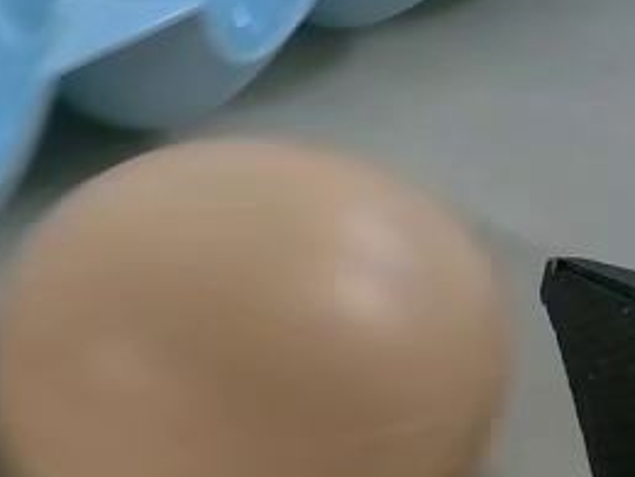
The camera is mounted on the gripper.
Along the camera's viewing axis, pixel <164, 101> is 0.129 m out.
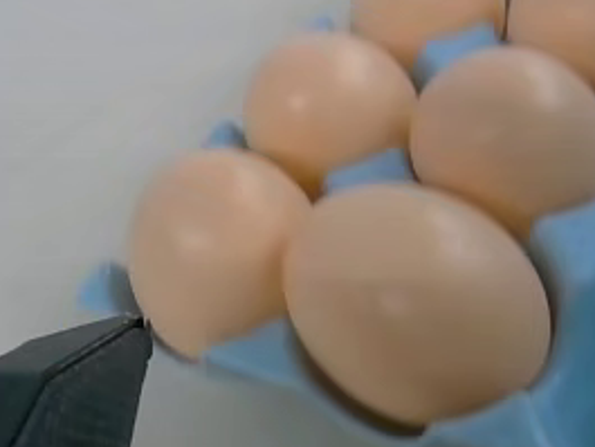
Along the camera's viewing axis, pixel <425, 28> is 0.218 m out.
